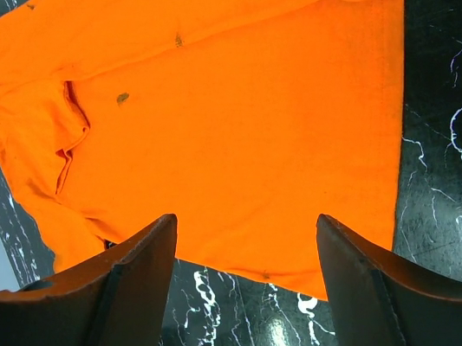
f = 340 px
Along where the gripper points, the separation between its tips and the orange cloth at <222, 97> is 16 centimeters.
With respect to the gripper tips, the lateral displacement of the orange cloth at <222, 97> is 2 centimeters left.
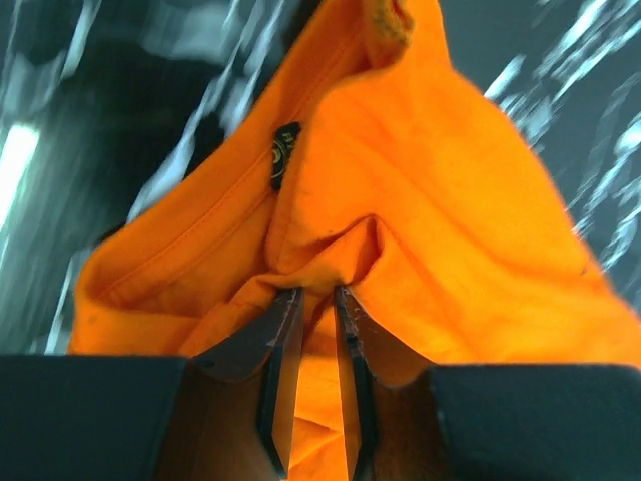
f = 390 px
Along where the gripper points, the separation between its tips and the orange cloth at <415, 200> is 3 centimeters.
With respect to the gripper tips, the lateral displacement of the orange cloth at <415, 200> is 4 centimeters right.
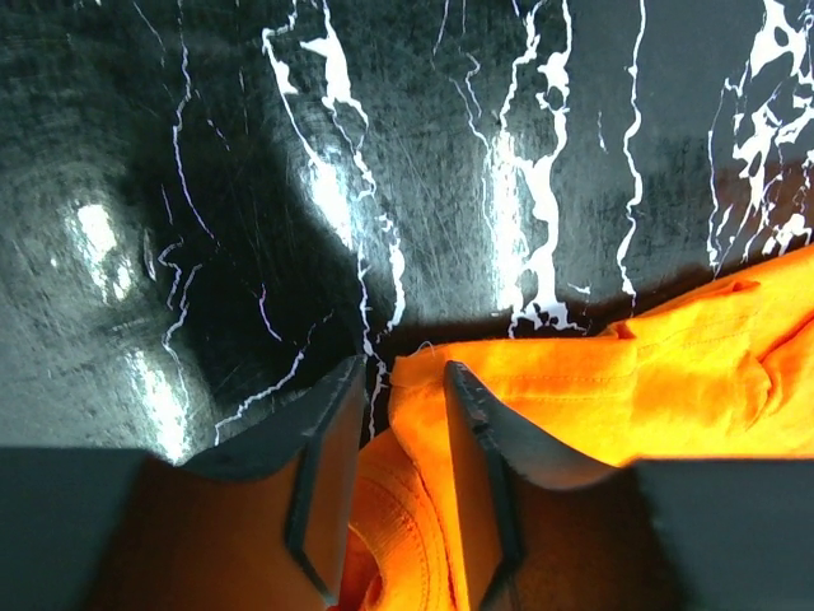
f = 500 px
Along where the gripper points, the separation between its tips and the orange cloth at <707, 374> is 3 centimeters.
With respect to the gripper tips, the lateral displacement of the orange cloth at <707, 374> is 13 centimeters right.
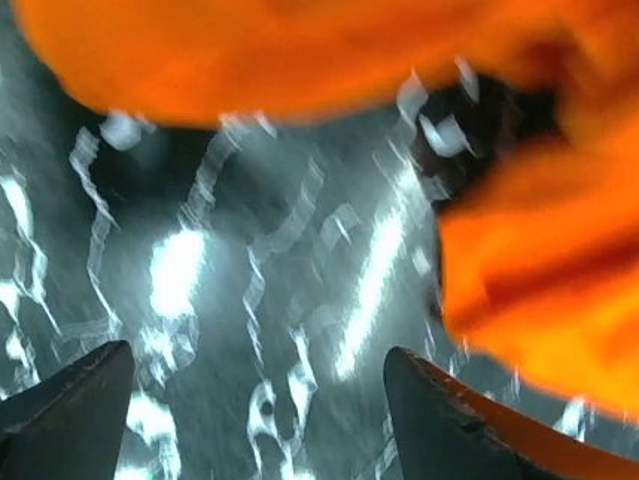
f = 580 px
Along where the gripper points, the separation between its tips and the orange cloth at <593, 254> is 7 centimeters.
With respect to the gripper tips, the lateral displacement of the orange cloth at <593, 254> is 12 centimeters right.
